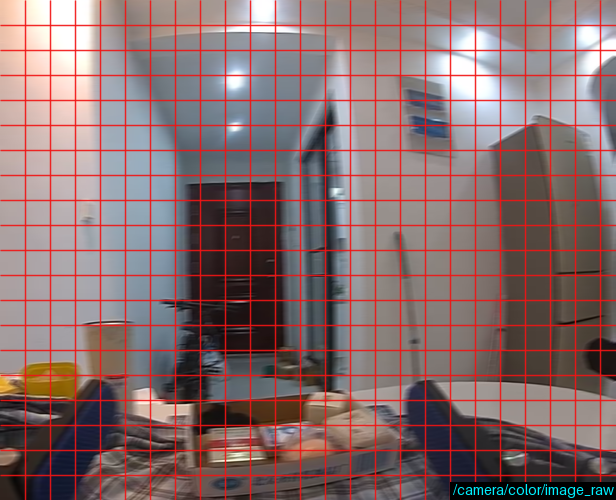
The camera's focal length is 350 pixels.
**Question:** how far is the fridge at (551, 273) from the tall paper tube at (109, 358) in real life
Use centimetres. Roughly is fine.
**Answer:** 190 cm

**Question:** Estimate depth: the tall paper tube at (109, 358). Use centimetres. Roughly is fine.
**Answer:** 45 cm

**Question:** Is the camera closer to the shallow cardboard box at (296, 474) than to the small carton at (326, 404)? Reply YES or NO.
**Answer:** YES

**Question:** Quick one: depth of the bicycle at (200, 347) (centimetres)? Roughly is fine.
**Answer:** 245 cm

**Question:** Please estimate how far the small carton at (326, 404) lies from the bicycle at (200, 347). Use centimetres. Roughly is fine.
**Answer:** 223 cm

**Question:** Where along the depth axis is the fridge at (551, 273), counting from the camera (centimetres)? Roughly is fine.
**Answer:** 149 cm

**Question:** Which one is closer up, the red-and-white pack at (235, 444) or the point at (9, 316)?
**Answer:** the red-and-white pack at (235, 444)

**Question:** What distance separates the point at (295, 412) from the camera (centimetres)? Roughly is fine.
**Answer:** 49 cm

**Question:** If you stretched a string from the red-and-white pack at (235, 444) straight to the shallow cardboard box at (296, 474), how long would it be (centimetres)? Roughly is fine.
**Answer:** 8 cm

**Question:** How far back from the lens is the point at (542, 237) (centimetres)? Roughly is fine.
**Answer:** 157 cm

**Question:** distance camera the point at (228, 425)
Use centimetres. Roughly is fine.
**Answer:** 38 cm

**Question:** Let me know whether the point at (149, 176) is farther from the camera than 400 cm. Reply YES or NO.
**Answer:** NO

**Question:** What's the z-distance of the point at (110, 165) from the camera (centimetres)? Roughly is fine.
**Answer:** 152 cm

